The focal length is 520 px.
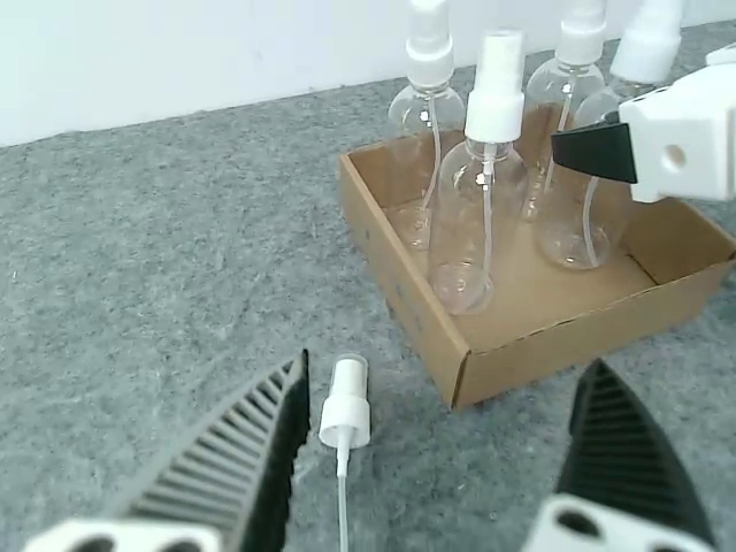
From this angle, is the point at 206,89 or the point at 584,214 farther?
the point at 206,89

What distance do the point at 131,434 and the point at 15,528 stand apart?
0.055 m

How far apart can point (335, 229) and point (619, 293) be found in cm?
15.5

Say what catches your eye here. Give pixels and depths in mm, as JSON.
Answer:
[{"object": "box floor", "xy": [552, 293], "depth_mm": 266}]

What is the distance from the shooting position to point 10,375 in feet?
0.823

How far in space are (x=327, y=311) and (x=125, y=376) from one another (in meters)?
0.100

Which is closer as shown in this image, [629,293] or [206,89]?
[629,293]

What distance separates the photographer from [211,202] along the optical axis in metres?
0.318

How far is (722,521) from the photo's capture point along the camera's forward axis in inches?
7.79

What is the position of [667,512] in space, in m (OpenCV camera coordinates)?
(0.043, 0.033, 0.074)

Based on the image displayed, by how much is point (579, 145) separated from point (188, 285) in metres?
0.202

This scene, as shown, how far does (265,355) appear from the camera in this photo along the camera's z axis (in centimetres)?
25.0

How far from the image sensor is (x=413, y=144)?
258 millimetres

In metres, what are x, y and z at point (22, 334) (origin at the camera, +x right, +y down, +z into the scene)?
(-0.176, 0.027, 0.265)

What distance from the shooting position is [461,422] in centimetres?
22.6

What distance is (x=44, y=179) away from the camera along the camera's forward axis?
0.340m

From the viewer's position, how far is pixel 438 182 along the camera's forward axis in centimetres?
22.8

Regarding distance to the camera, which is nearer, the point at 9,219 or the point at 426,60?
the point at 426,60
